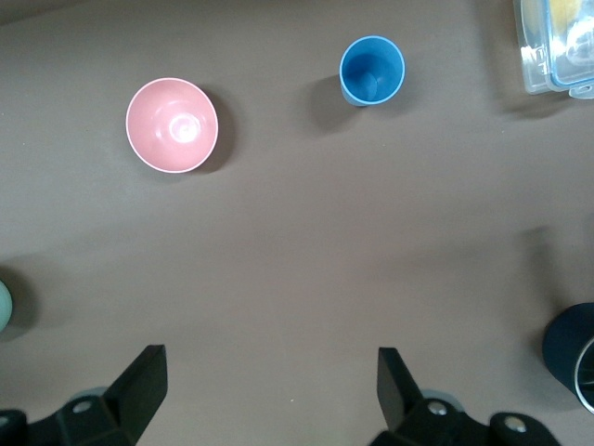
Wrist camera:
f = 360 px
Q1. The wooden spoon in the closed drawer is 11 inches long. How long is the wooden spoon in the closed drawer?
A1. 11 inches

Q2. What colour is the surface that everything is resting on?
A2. Grey

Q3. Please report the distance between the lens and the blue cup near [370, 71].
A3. 22 inches

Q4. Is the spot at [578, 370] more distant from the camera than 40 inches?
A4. nope

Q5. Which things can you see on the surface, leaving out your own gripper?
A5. A bowl, two cups, a clear container and a partly visible rounded object

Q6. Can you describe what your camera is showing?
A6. My gripper's two dark fingers reach in from the bottom over a plain surface with a pink bowl, a blue cup, a dark cup on the right, part of a clear container at the top right and a pale rounded object at the left edge.

